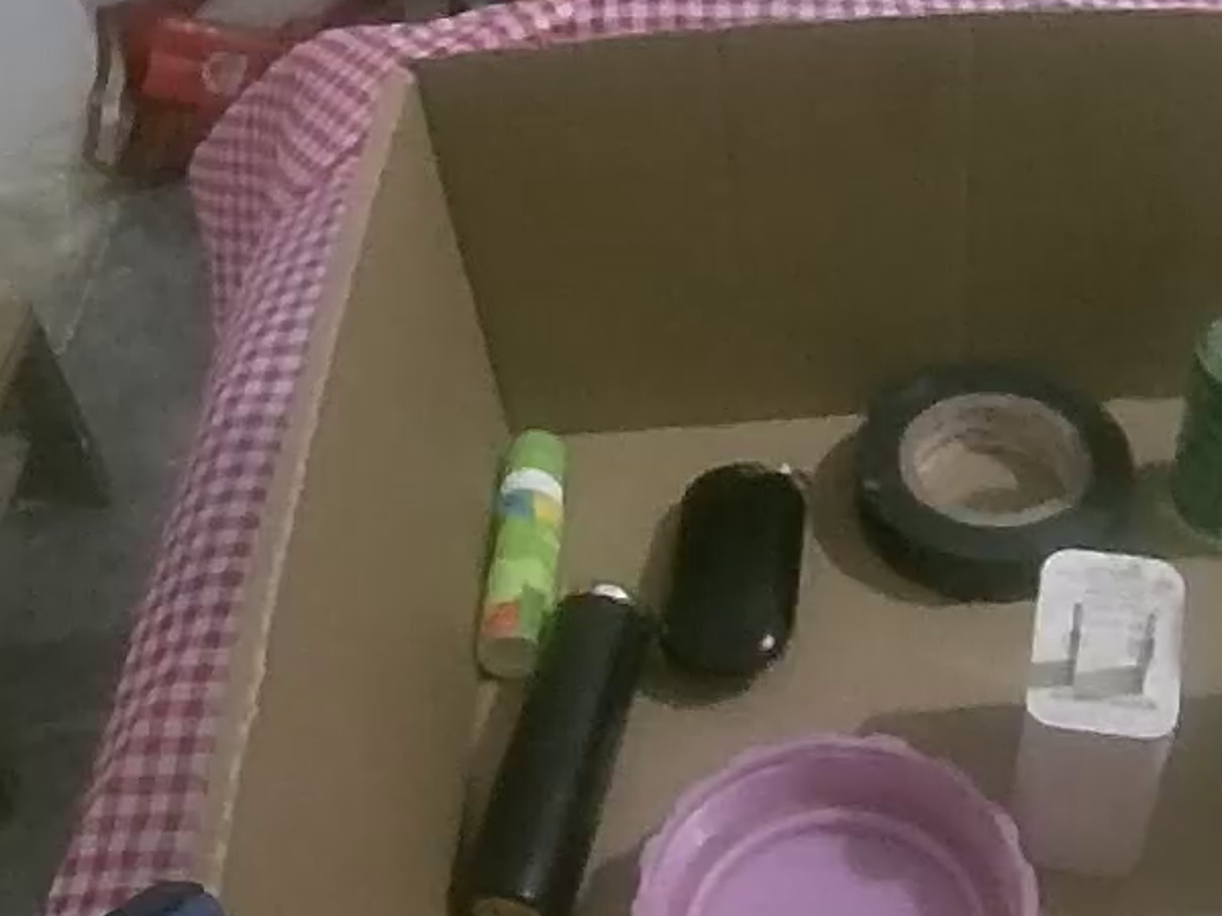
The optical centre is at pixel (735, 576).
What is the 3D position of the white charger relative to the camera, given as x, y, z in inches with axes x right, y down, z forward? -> (2.6, 1.1, 10.5)
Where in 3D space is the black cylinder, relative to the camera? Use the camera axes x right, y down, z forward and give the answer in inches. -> (-1.4, 1.7, 11.9)
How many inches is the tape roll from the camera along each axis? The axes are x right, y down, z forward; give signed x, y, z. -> (2.6, -0.7, 14.5)
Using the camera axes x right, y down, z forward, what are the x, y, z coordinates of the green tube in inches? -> (-1.8, 0.0, 13.7)
